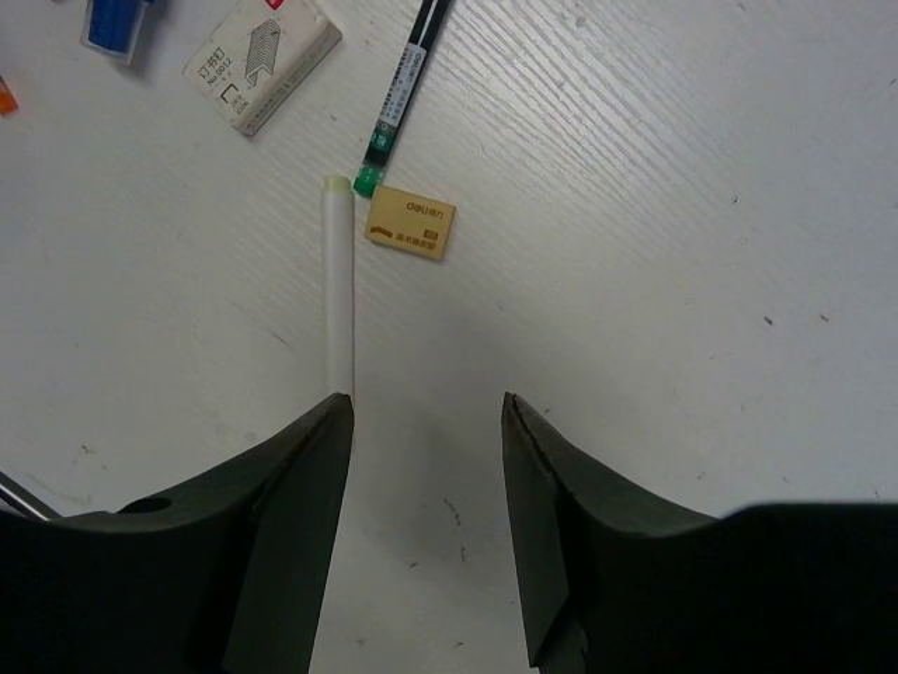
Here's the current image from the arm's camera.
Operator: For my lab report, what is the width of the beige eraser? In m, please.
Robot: Around 0.021 m.
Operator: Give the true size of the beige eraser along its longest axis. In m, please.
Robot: Around 0.032 m.
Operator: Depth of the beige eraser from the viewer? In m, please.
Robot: Around 0.218 m.
